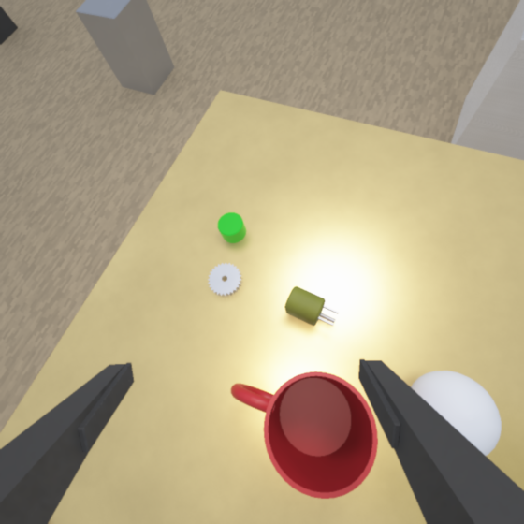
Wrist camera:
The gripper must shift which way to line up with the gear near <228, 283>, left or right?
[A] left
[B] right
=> A
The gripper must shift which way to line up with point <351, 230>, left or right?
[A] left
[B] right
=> B
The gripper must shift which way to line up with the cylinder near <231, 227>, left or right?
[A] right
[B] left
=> B
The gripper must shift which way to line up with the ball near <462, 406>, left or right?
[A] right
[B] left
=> A
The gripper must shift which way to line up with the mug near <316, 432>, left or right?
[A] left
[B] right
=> B
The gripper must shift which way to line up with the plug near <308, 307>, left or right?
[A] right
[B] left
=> A
